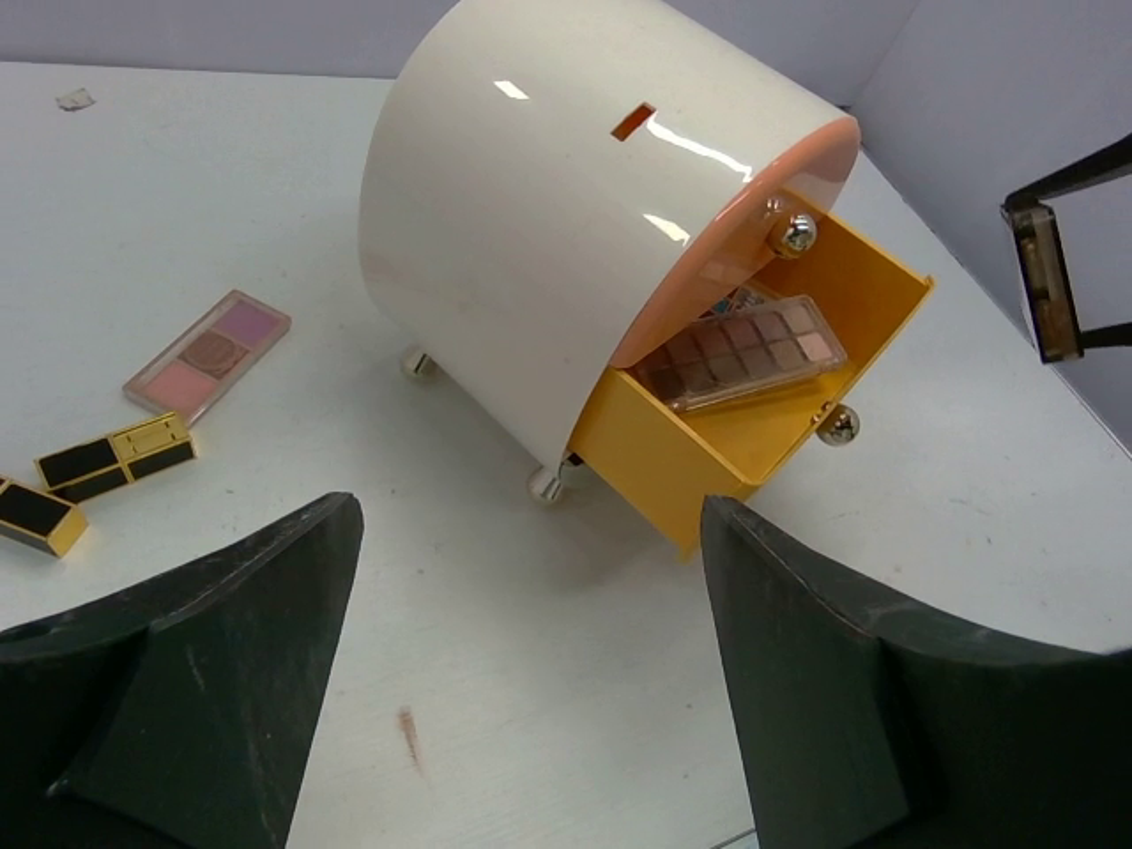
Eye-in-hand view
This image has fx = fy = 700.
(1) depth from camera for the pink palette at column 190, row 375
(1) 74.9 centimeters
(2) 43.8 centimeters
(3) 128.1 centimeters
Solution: 2
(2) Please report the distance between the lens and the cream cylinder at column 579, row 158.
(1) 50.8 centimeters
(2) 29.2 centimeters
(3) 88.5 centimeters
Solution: 2
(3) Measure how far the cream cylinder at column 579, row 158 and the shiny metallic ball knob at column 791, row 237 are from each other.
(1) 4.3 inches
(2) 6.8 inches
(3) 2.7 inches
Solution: 1
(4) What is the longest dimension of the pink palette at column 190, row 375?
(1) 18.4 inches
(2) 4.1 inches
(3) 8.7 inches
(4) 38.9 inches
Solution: 2
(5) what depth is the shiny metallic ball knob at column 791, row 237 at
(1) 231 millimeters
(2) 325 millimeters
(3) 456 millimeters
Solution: 2
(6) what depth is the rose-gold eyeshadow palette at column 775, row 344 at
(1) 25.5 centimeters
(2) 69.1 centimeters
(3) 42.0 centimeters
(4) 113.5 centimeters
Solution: 3
